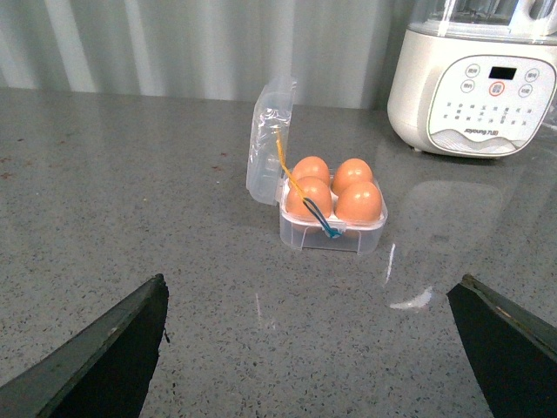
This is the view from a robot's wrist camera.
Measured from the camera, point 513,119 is 46.2 cm away.
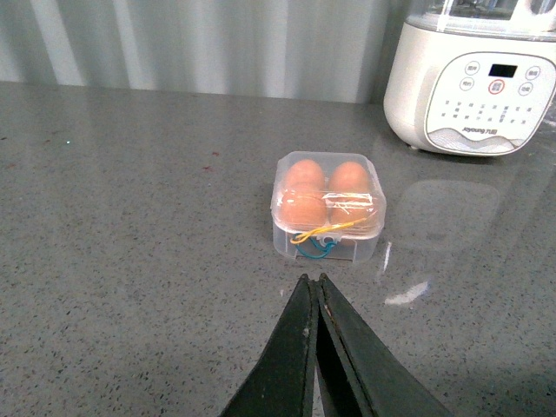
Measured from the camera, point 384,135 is 58.1 cm away.
